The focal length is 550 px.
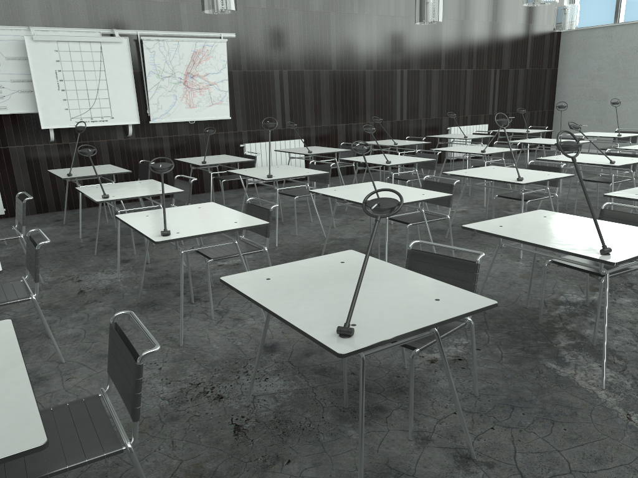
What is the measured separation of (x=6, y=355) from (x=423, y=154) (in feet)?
18.4

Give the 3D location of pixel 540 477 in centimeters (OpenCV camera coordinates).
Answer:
(83, 89, 207)

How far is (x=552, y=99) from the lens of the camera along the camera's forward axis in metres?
12.3

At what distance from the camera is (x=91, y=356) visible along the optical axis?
10.3 ft

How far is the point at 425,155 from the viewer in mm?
6640

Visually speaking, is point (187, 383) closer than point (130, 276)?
Yes

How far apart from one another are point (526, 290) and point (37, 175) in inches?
238

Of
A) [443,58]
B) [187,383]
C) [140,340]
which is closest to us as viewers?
[187,383]

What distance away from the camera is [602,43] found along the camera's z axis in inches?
445

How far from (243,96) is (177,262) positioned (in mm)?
4197

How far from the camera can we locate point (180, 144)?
795 cm

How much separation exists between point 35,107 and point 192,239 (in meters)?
3.02

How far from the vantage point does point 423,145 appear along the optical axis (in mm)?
10516

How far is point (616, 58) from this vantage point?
11100 mm

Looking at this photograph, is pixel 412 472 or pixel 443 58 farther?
pixel 443 58

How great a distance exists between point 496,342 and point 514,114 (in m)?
9.71

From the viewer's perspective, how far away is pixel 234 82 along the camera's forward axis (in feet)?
27.0

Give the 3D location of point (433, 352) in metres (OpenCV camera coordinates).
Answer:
(0.63, 0.63, 3.05)

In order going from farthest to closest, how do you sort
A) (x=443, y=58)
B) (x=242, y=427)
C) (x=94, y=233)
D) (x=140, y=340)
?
1. (x=443, y=58)
2. (x=94, y=233)
3. (x=140, y=340)
4. (x=242, y=427)

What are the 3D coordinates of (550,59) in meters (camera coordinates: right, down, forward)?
(5.02, -3.90, 11.99)

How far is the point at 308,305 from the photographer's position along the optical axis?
2008 millimetres

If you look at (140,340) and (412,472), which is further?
(140,340)

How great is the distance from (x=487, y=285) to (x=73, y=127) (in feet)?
18.6
